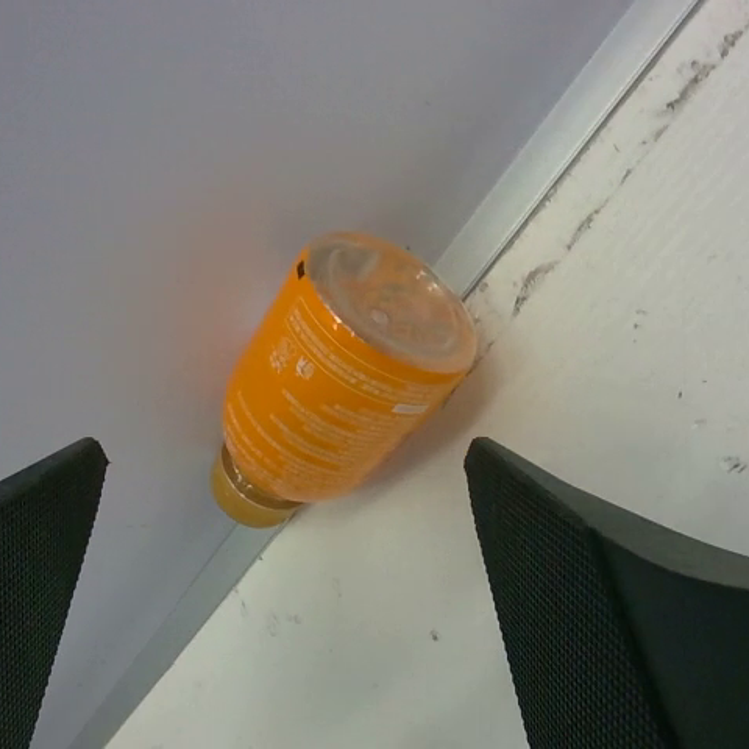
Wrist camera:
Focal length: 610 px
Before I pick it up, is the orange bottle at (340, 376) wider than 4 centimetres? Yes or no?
yes
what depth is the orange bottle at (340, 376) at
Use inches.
6.6
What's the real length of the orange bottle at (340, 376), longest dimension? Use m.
0.114
